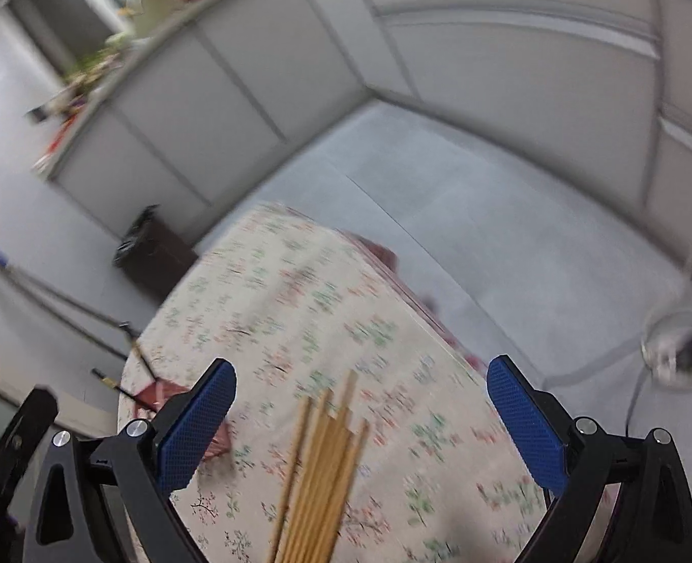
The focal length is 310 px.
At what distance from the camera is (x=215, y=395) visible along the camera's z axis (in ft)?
0.297

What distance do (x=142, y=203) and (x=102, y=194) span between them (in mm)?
190

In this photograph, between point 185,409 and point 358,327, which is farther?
point 358,327

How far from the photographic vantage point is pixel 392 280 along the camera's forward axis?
34.9 centimetres

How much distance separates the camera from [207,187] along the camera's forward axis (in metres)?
1.149

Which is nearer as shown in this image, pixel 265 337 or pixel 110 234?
pixel 265 337

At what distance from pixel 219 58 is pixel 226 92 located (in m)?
0.138

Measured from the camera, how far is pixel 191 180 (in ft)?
3.610

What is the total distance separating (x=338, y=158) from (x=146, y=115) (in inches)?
29.71

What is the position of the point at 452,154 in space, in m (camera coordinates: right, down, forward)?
(0.293, -0.353, 0.785)

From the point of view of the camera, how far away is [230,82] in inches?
36.13

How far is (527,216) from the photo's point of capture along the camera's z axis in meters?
0.577

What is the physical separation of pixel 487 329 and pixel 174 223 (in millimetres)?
1232

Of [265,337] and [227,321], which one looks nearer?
[265,337]

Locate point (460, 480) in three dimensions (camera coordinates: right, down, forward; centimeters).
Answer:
(8.8, 15.7, 19.8)

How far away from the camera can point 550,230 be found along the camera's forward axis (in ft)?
1.741

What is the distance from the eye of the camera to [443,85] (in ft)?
2.224

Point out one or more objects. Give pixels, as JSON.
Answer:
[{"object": "power strip", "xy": [682, 345]}]
